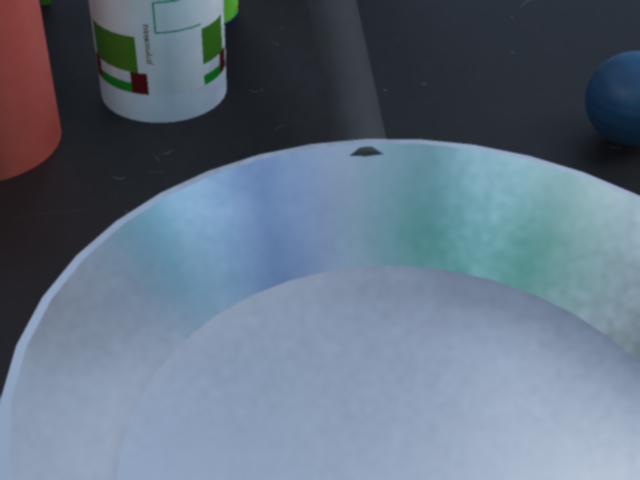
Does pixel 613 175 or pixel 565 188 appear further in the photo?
pixel 613 175

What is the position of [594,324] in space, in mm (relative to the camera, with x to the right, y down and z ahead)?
(100, 31, 356)

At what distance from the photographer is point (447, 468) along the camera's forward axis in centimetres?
30.5

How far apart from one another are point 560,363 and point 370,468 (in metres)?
0.083

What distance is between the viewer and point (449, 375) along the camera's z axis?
13.21 inches

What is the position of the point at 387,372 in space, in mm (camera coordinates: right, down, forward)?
(23, 46, 336)

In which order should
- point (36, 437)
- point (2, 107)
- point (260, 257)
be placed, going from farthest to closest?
1. point (2, 107)
2. point (260, 257)
3. point (36, 437)

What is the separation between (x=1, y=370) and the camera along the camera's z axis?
1.107 feet

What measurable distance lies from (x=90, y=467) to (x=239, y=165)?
0.123 m

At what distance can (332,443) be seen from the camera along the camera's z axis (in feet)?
1.022

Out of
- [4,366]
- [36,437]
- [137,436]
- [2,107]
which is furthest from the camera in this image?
[2,107]

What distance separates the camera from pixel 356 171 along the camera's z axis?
37.2 cm

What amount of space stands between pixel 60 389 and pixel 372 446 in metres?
0.099

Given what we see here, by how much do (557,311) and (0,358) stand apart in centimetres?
20.1

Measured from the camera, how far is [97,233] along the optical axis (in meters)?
0.396

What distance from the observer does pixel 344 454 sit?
1.012ft

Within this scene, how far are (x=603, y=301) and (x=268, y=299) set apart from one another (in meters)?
0.122

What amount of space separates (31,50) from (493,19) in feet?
0.875

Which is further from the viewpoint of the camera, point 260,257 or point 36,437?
point 260,257

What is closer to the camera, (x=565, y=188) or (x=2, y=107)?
(x=565, y=188)

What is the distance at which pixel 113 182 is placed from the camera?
42.3 cm

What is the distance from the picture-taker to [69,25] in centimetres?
53.3

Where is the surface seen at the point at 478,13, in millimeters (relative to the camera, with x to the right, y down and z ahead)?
(90, -129, 557)
